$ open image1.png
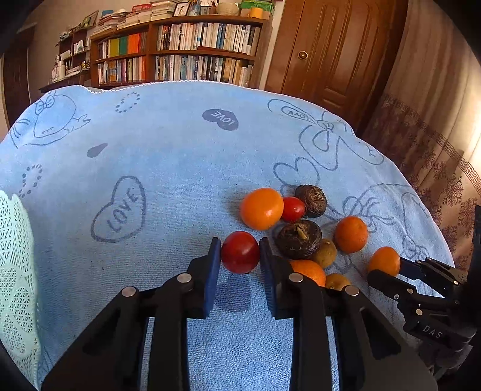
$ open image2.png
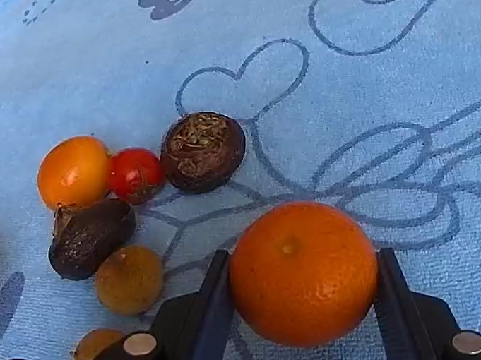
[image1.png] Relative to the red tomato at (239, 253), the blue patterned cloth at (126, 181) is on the left in the image.
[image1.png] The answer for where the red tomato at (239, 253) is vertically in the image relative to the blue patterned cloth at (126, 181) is down.
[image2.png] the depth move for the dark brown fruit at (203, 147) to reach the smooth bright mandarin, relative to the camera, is closer
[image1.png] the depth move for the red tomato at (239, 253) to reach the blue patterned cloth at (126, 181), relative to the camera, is farther
